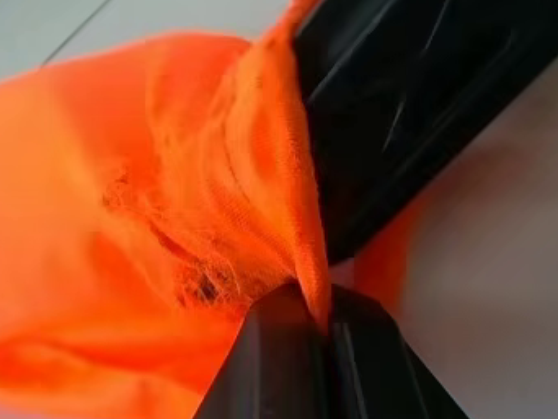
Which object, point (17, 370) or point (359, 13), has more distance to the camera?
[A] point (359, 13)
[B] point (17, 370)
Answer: B
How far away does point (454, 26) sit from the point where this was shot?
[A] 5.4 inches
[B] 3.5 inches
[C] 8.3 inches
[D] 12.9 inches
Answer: B
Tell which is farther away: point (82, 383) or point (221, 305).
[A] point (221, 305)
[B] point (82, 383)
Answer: B
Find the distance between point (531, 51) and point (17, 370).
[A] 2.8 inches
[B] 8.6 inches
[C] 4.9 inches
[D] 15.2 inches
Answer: C
